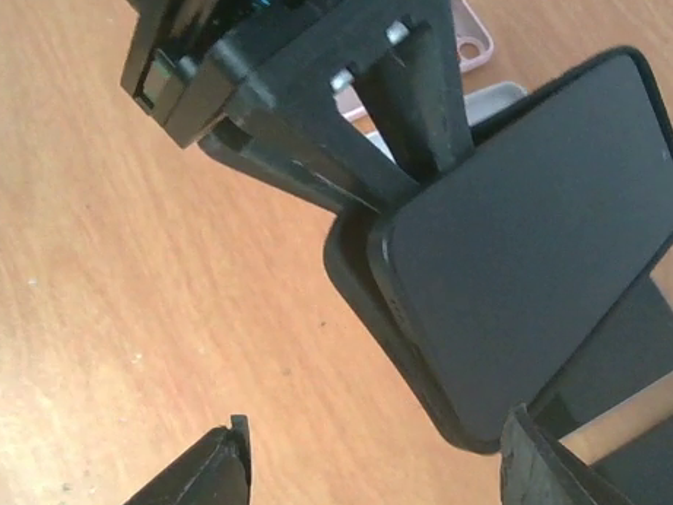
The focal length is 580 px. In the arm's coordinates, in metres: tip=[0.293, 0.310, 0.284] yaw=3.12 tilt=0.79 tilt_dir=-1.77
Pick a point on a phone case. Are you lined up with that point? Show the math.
Phone case: at (349, 266)
Where the gripper would land if lowered vertically: (301, 449)
Gap right in the image ≈ 0.001 m
Gap up in the image ≈ 0.048 m
Image right, in the arm's axes = (cos(yaw), sin(yaw)) = (cos(3.12), sin(3.12)) = (-1.000, 0.022)
Image up, in the arm's axes = (-sin(yaw), cos(yaw)) = (-0.022, -1.000)
Move = gap right × image right + gap up × image up = 0.001 × (-1.000, 0.022) + 0.048 × (-0.022, -1.000) = (-0.002, -0.048) m
Goal = tip + move = (0.293, 0.310) + (-0.002, -0.048) = (0.291, 0.262) m
Distance to move = √((-0.002)² + (-0.048)²) = 0.048 m
Lined up (within 0.02 m)? 0.048 ≥ 0.02, so no
